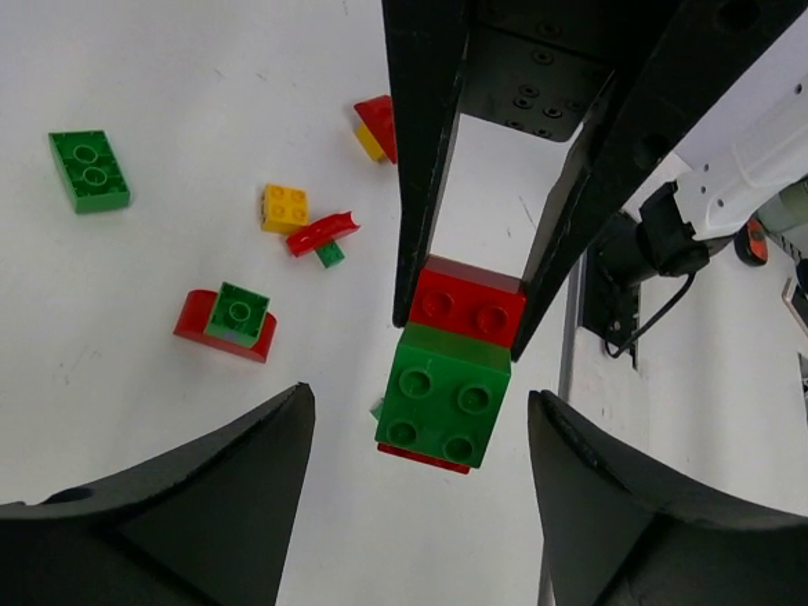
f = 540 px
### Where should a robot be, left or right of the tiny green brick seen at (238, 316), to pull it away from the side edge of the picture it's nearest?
right

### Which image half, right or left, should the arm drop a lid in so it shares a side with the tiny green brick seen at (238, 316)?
left

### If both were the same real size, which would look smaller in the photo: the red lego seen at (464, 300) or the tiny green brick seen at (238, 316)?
the tiny green brick

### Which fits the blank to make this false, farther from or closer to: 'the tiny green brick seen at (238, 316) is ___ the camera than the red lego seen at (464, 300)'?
closer to

